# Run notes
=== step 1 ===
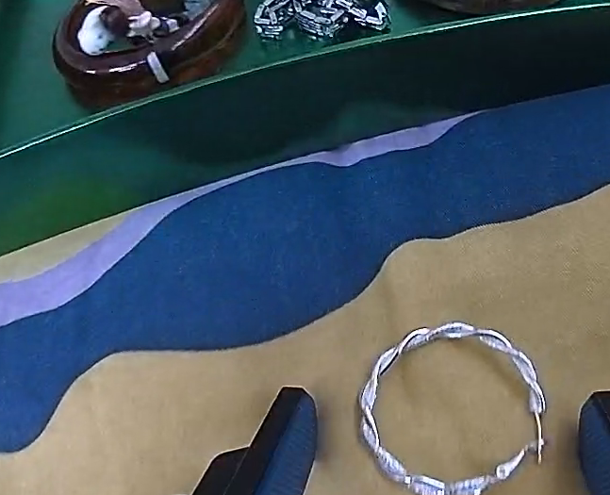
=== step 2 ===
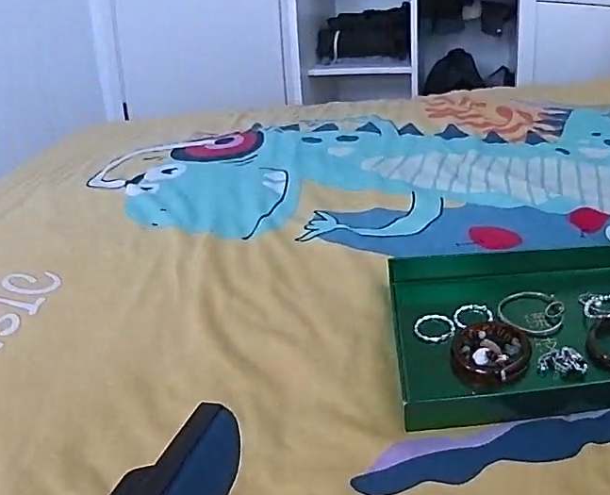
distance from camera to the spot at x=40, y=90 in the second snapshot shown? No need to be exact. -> 224 cm
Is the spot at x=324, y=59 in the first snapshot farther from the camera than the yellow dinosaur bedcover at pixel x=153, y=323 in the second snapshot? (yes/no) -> no
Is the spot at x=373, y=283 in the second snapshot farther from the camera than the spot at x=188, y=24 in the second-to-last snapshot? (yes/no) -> yes
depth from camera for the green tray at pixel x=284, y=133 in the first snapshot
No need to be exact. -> 16 cm
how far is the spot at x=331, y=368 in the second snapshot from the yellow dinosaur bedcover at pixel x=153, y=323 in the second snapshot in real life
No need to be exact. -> 22 cm
